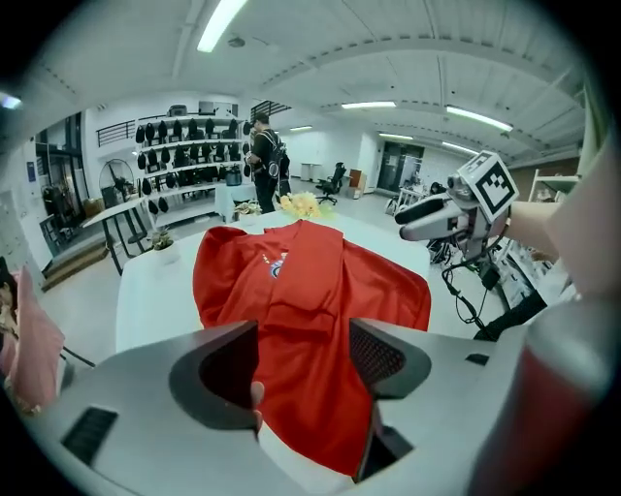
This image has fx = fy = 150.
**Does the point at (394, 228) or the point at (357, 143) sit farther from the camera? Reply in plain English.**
The point at (357, 143), I'd say.

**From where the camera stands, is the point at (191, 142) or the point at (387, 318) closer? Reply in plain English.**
The closer one is the point at (387, 318).

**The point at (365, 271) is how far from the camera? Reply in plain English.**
About 0.30 m.

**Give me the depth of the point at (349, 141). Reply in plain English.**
It's roughly 4.39 m from the lens.

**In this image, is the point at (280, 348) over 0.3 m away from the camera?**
no

